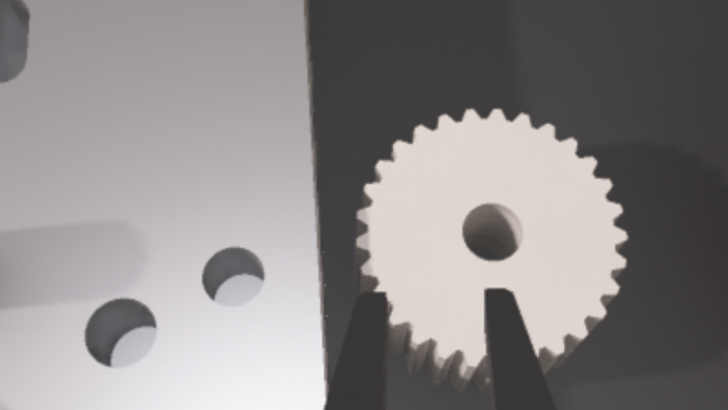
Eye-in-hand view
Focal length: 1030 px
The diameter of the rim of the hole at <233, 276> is 1 cm.
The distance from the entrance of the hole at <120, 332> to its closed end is 2 cm.
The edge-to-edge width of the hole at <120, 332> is 1 cm.
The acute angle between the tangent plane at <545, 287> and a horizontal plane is 0°.
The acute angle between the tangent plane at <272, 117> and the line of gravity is 90°.
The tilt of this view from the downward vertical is 20°.
